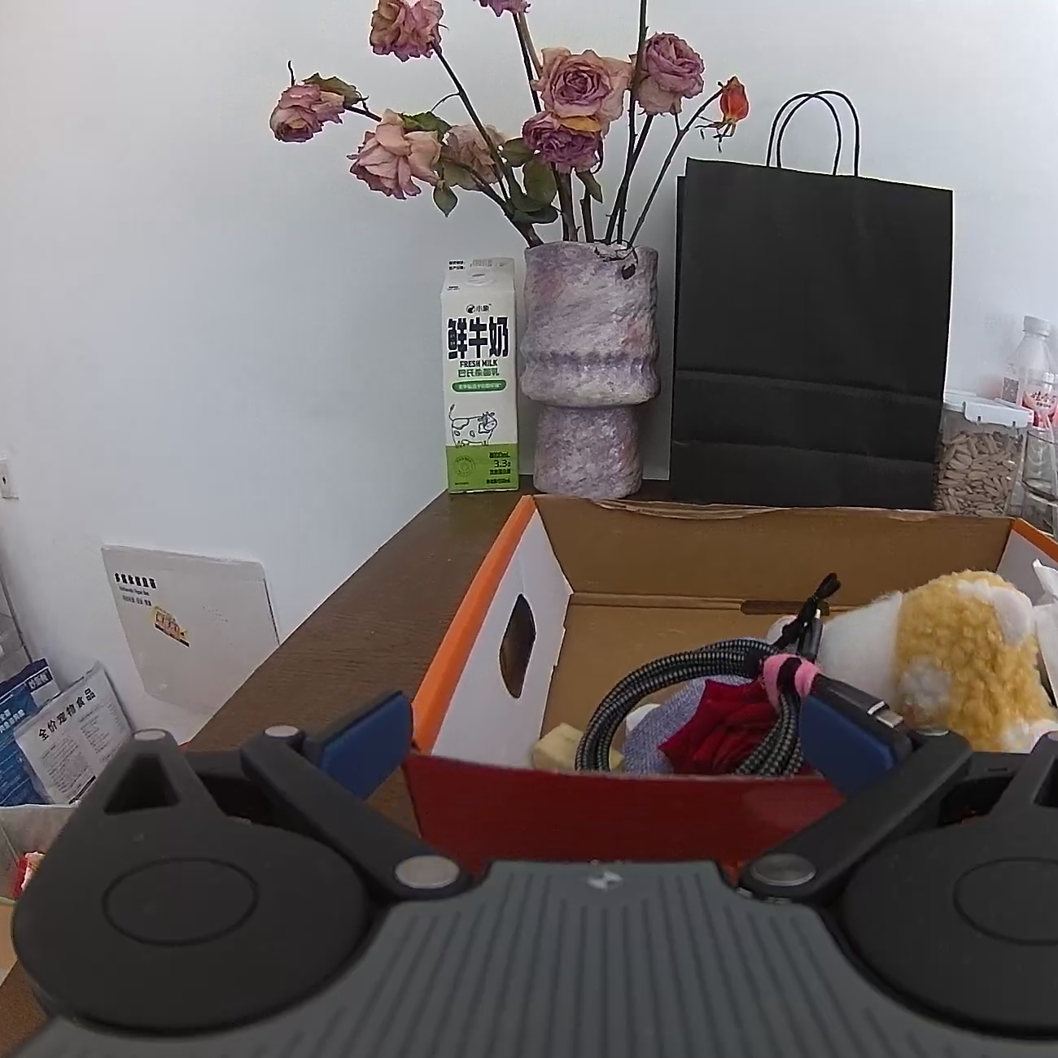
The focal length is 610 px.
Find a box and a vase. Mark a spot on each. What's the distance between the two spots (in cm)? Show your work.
Box: pixel (478, 299), depth ~ 53.7 cm
Vase: pixel (592, 295), depth ~ 49.9 cm
Offset across the image ~ 11.0 cm
Depth offset = 53.7 - 49.9 = 3.8 cm
Total distance = sqrt(offset across the image**2 + depth offset**2) = sqrt(11.0**2 + 3.8**2) = 11.6 cm
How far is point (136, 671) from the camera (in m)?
0.947
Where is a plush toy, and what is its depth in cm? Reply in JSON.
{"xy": [948, 652], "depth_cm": 18.4}
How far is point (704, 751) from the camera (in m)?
0.206
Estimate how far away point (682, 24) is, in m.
0.475
